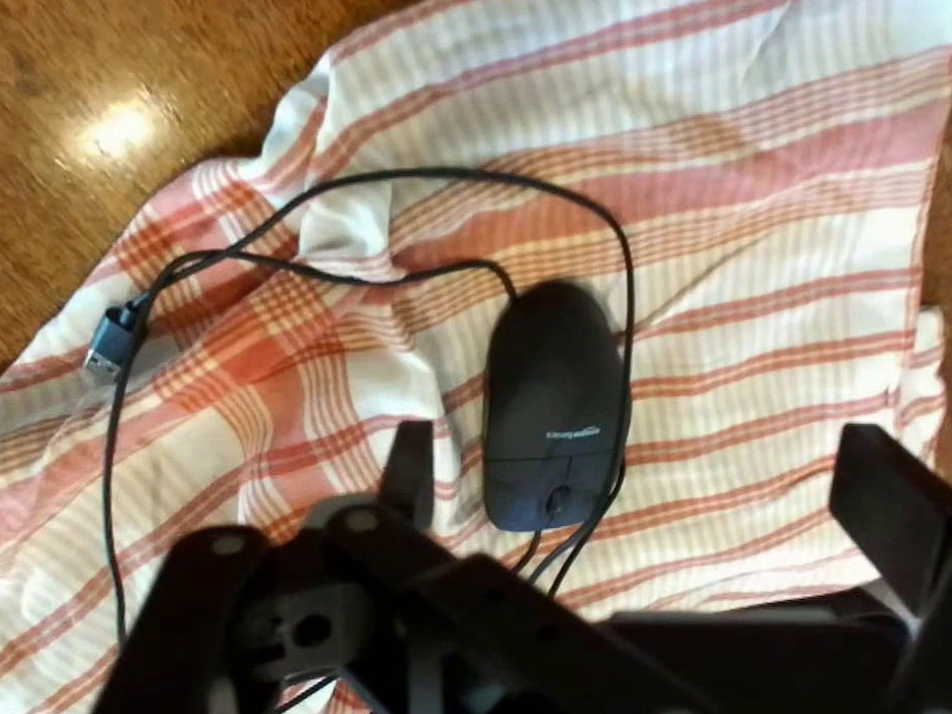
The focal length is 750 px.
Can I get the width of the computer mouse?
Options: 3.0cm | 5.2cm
5.2cm
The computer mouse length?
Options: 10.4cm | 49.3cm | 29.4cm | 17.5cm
10.4cm
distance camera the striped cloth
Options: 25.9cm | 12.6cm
25.9cm
